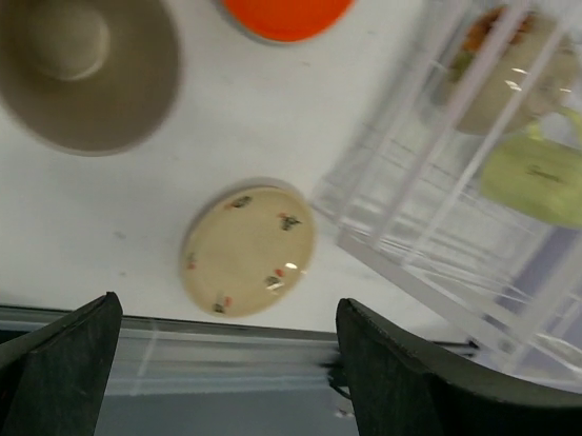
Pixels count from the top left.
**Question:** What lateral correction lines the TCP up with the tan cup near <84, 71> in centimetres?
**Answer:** left 10.9 centimetres

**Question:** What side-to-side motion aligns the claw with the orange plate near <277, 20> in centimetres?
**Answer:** right 2.9 centimetres

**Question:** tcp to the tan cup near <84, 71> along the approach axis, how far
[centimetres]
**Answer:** approx. 20.2 centimetres

